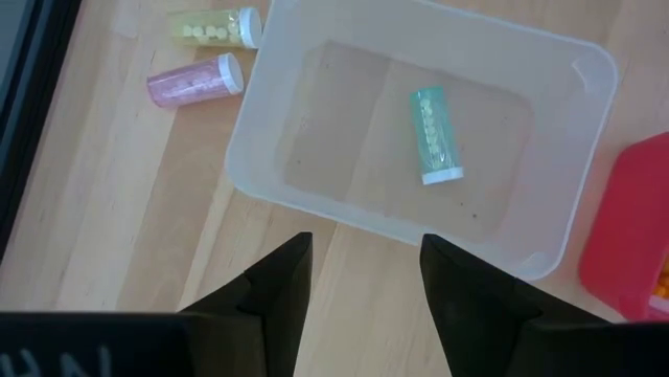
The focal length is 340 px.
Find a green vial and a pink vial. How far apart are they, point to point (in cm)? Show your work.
Green vial: pixel (437, 146), depth ≈ 22.2 cm
Pink vial: pixel (207, 80), depth ≈ 23.4 cm
Difference in the image plane ≈ 16.3 cm
Depth difference = 23.4 - 22.2 = 1.2 cm
Distance = √(difference in the image plane² + depth difference²) = √(16.3² + 1.2²) = 16.3 cm
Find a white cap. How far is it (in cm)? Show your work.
Location: (228, 64)
Edges: (224, 55), (237, 93)
Apparent size = √((237 - 224)² + (93 - 55)²) = 40 px
Actual size ≈ 2.7 cm
Depth = focal length · actual size / apparent size = 340 · 2.7 / 40 = 23.0 cm
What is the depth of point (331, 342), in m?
0.24
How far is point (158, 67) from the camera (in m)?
0.26
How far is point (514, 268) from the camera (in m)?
0.19
